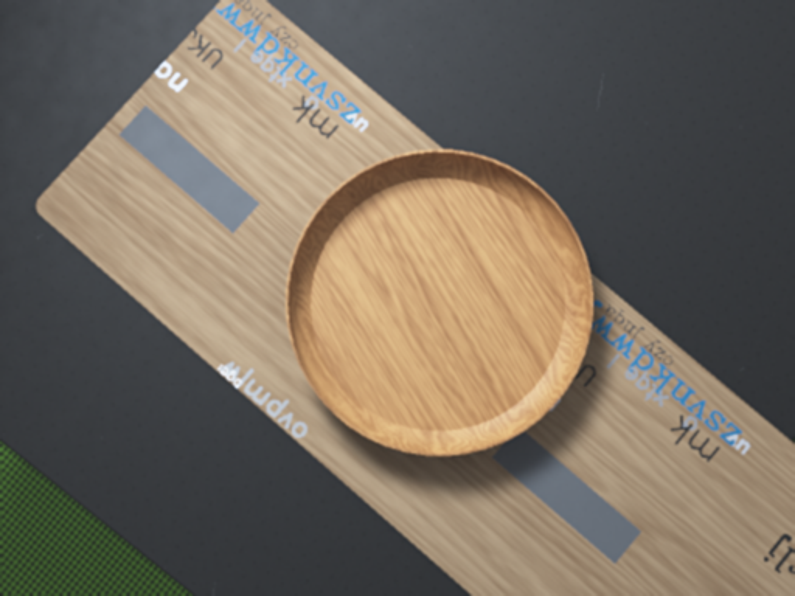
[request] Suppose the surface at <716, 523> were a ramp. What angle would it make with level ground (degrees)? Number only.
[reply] 0
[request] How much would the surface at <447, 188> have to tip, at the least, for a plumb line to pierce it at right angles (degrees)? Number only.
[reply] 0
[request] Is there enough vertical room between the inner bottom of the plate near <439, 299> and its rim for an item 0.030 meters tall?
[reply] No
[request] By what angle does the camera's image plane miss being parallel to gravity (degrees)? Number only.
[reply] 84
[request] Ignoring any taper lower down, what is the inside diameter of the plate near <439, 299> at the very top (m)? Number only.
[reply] 0.195
